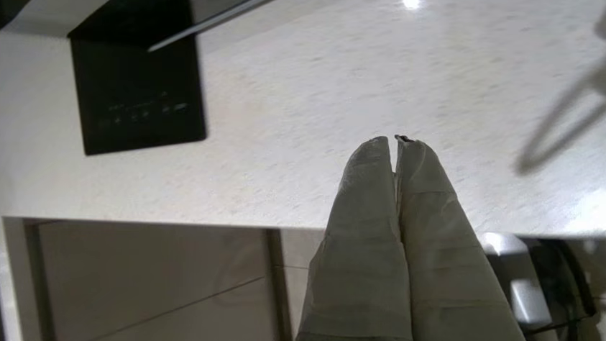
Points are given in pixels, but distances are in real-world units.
[INFO] straight-line distance point (501, 170) to point (161, 211): 0.452 m
[INFO] d(point (44, 121), point (483, 203)): 0.795 m
[INFO] relative depth point (314, 169) wrt point (483, 203): 0.105 m
[INFO] point (360, 21) camera range: 0.366 m
[INFO] sensor-to-point (161, 211) distance: 0.620 m
[INFO] camera depth of point (44, 121): 0.853 m
